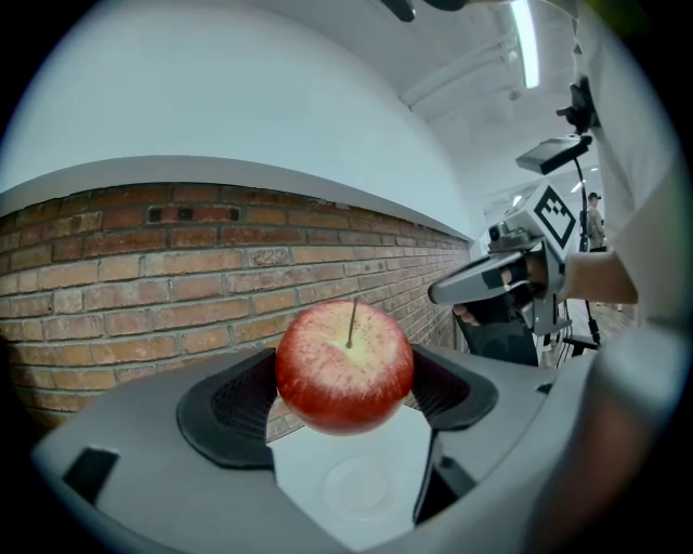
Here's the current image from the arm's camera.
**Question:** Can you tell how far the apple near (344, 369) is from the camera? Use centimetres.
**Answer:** 5.9

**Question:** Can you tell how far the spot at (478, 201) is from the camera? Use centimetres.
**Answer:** 217.0

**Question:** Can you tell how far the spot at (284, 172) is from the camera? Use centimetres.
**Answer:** 31.0

